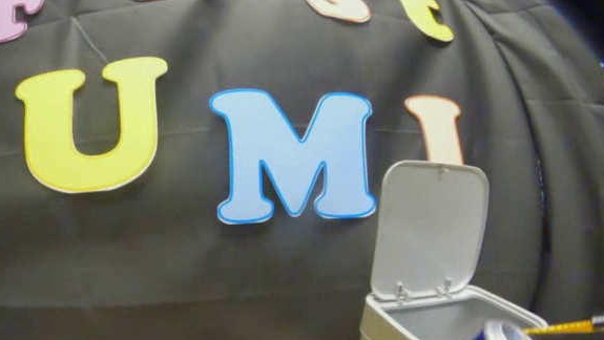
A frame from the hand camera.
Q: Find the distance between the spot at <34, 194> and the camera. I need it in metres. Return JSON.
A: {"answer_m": 0.570}
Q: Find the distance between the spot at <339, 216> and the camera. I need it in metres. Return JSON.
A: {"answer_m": 0.828}
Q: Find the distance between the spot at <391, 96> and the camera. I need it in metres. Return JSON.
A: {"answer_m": 0.959}
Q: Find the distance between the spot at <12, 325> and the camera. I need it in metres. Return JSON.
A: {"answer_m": 0.483}
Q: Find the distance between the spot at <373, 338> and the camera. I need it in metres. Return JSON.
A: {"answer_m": 0.405}
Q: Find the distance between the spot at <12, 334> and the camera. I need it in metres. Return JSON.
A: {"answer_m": 0.477}
